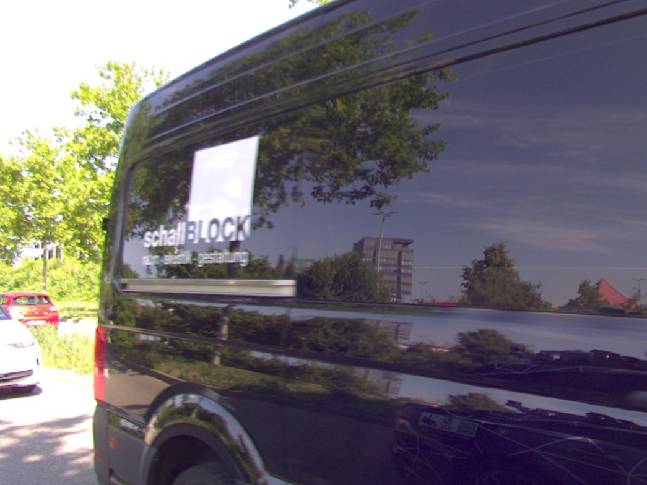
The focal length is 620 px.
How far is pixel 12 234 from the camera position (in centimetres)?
4286

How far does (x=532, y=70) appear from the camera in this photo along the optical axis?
5.15ft

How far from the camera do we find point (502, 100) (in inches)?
65.3

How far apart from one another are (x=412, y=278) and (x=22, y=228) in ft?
148

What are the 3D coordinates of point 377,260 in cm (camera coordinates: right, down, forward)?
(18, 6, 199)

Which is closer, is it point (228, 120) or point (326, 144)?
point (326, 144)

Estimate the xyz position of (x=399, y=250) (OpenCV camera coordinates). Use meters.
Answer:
(0.24, 0.03, 1.94)

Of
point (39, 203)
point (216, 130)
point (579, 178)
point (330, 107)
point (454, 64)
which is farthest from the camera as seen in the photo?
point (39, 203)

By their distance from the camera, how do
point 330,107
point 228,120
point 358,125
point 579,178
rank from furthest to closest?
point 228,120, point 330,107, point 358,125, point 579,178

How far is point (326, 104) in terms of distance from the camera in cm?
211

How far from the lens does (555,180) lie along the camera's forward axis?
1493mm

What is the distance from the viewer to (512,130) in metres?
1.59

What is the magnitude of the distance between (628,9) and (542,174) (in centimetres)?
44

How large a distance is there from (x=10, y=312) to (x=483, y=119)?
33.3 feet

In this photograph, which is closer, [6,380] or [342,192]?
[342,192]

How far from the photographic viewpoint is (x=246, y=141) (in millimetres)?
2640

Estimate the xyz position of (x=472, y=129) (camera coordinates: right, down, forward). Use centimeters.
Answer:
(45, -33, 183)

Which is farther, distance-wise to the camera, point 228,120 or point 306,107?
point 228,120

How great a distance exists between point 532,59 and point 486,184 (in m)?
0.34

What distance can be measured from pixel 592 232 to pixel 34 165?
41086mm

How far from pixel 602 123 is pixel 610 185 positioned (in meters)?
0.17

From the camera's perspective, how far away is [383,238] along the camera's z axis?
1.95 meters

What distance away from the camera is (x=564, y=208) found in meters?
1.50
